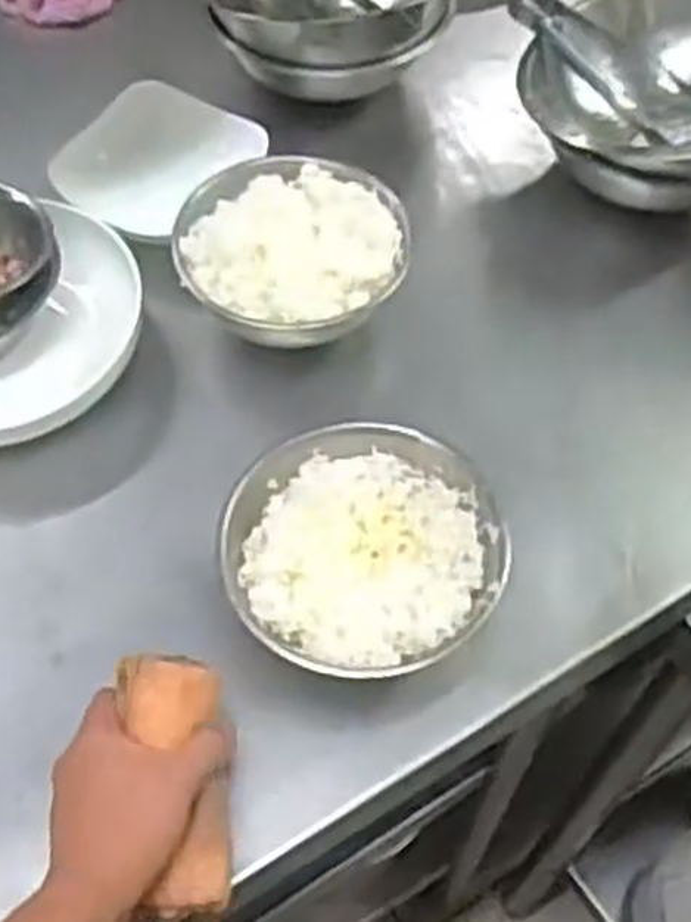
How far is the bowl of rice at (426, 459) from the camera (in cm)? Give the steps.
Opposite edges: (217, 550), (513, 550)
Physical size: about 18.6 cm
Size in the image = 513 - 217 = 296 px
Focal length: about 1170 px
Distance = focal length * physical size / size in the image = 1170 * 18.6 / 296 = 73.5 cm
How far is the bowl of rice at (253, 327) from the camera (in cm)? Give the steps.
Opposite edges: (170, 251), (411, 251)
Physical size: about 17.8 cm
Size in the image = 411 - 170 = 241 px
Distance = focal length * physical size / size in the image = 1170 * 17.8 / 241 = 86.4 cm
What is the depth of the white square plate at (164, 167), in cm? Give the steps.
Opposite edges: (47, 173), (269, 141)
Physical size: about 18.1 cm
Size in the image = sqrt((269 - 47)^2 + (173 - 141)^2) = 224 px
Distance = focal length * physical size / size in the image = 1170 * 18.1 / 224 = 94.5 cm
